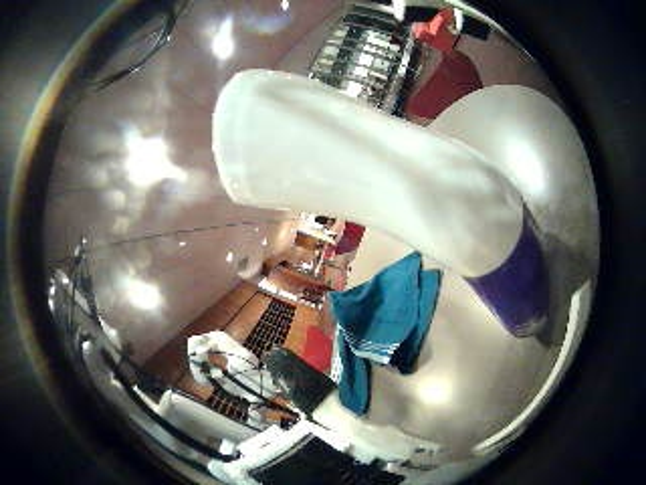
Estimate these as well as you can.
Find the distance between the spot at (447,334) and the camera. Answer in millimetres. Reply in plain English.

The depth is 151 mm.

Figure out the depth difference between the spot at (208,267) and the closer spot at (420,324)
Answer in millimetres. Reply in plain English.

Just about 2459 mm.

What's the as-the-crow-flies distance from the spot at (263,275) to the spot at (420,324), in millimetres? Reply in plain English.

I get 5624 mm.

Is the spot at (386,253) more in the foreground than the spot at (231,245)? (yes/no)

Yes

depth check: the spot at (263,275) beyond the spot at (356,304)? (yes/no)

Yes

